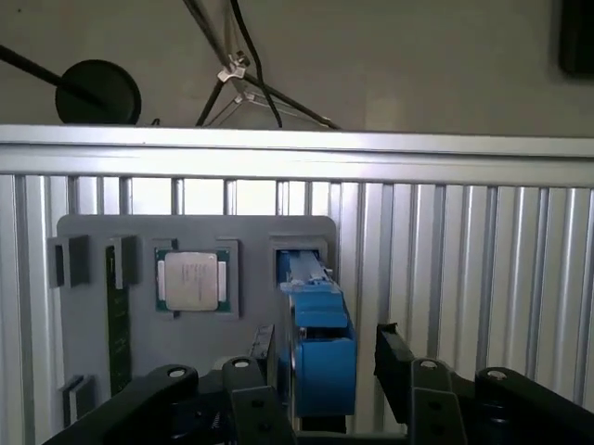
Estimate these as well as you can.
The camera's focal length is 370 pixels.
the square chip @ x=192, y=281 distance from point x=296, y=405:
155mm
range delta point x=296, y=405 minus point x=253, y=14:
-940mm
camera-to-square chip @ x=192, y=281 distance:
259mm
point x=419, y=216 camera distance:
281mm
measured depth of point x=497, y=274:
284mm
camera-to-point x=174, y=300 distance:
261mm
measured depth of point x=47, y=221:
277mm
